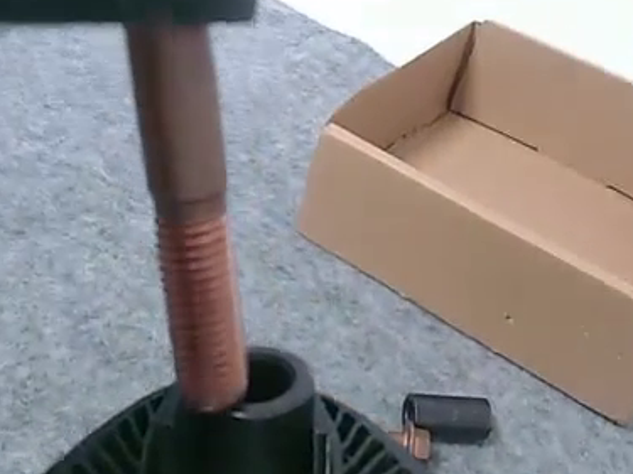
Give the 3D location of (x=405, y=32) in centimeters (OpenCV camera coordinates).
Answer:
(6.3, -14.5, 55.2)

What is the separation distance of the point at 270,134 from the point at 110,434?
1.193 feet

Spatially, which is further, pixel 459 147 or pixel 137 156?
pixel 459 147

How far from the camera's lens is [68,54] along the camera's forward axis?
48.0cm

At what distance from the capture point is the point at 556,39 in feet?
1.604

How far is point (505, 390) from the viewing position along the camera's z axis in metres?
0.350

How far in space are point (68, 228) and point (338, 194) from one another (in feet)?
0.434

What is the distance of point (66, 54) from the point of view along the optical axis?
47.9 cm

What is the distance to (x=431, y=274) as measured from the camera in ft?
1.178

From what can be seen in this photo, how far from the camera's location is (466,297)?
355mm

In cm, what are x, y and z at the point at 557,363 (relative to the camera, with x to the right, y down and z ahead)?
(10.9, 5.7, 34.6)

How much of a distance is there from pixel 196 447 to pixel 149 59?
0.215 feet

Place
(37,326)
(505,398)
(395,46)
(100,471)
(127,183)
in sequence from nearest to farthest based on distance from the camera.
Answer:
(100,471) → (37,326) → (505,398) → (127,183) → (395,46)

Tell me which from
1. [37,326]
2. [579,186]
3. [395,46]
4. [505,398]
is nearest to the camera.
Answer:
[37,326]

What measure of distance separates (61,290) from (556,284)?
0.711 ft

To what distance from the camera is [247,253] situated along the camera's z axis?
1.251 ft

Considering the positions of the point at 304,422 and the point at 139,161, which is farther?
the point at 139,161

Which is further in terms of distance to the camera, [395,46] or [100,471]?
[395,46]

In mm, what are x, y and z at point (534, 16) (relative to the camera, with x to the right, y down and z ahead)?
(137, -139, 491)

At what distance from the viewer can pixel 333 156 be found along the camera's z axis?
35.8 centimetres

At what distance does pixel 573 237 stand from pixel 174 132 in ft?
1.277

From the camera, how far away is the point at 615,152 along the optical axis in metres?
0.475

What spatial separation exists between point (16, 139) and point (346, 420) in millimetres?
344
